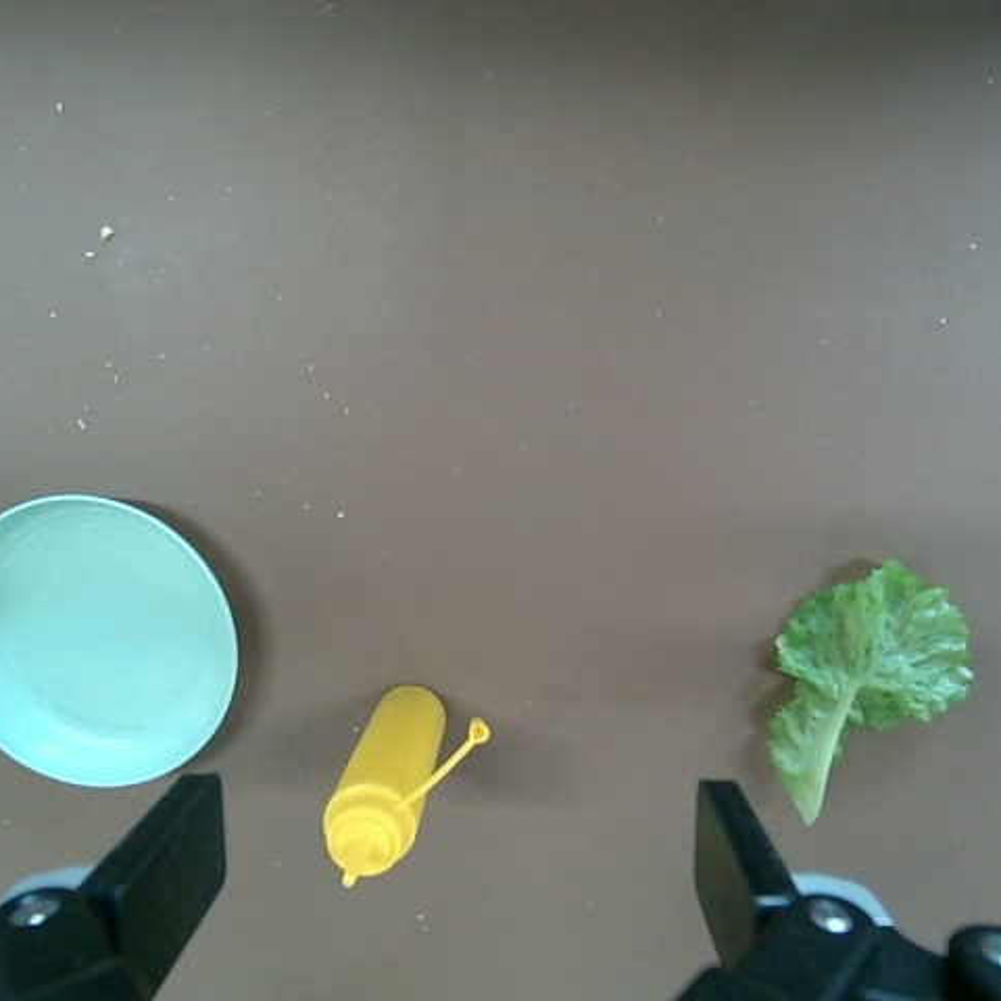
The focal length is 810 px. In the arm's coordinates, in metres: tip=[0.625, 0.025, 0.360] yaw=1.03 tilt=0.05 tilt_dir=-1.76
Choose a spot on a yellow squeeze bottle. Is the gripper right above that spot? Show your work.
Yellow squeeze bottle: at (374, 814)
Where the gripper would land: (526, 521)
Error right in the image ≈ -0.072 m
Error up in the image ≈ -0.125 m
Image right, in the arm's axes = (cos(yaw), sin(yaw)) = (cos(1.03), sin(1.03)) = (0.515, 0.857)
Image up, in the arm's axes = (-sin(yaw), cos(yaw)) = (-0.857, 0.515)
Move = error right × image right + error up × image up = -0.072 × (0.515, 0.857) + (-0.125) × (-0.857, 0.515) = (0.070, -0.126) m
New position = tip + move = (0.625, 0.025) + (0.070, -0.126) = (0.695, -0.101) m
Length of the move = √(0.070² + (-0.126)²) = 0.144 m
Lined up (within 0.02 m)? 0.144 ≥ 0.02, so no
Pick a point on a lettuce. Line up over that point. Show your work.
Lettuce: at (874, 647)
Where the gripper would land: (526, 521)
Error right in the image ≈ 0.221 m
Error up in the image ≈ -0.078 m
Image right, in the arm's axes = (cos(yaw), sin(yaw)) = (cos(1.03), sin(1.03)) = (0.515, 0.857)
Image up, in the arm's axes = (-sin(yaw), cos(yaw)) = (-0.857, 0.515)
Move = error right × image right + error up × image up = 0.221 × (0.515, 0.857) + (-0.078) × (-0.857, 0.515) = (0.181, 0.149) m
New position = tip + move = (0.625, 0.025) + (0.181, 0.149) = (0.806, 0.174) m
Length of the move = √(0.181² + 0.149²) = 0.234 m
Already lined up (within 0.02 m)? 0.234 ≥ 0.02, so no
